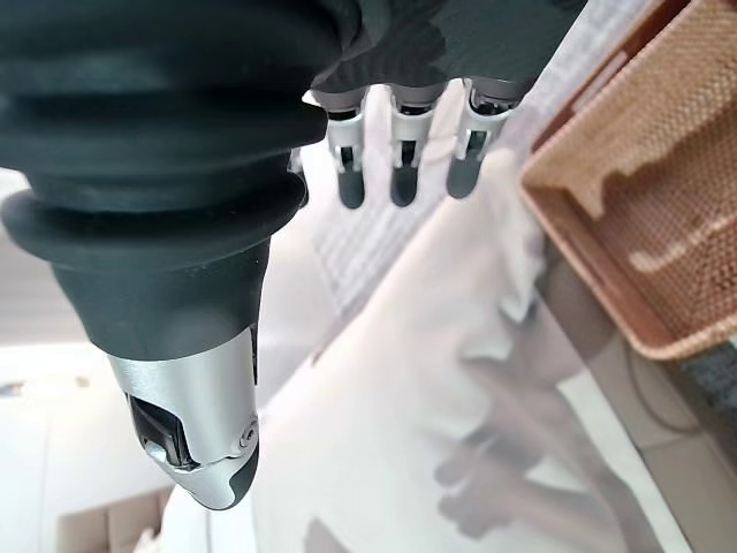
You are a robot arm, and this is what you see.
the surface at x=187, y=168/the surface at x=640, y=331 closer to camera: The surface at x=187, y=168.
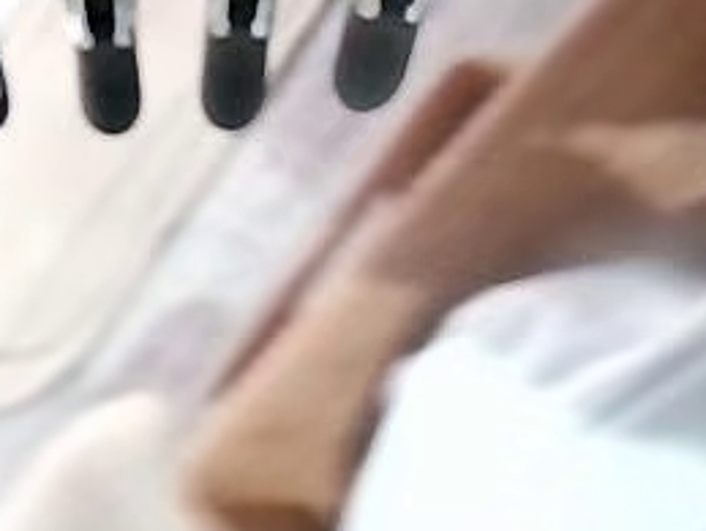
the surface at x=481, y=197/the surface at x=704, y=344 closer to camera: The surface at x=704, y=344.
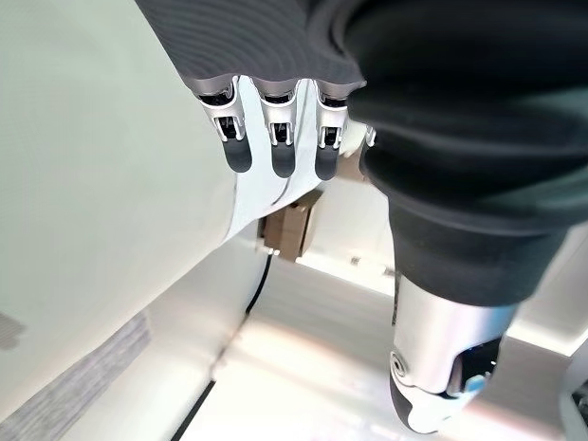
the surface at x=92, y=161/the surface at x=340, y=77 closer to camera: The surface at x=340, y=77.
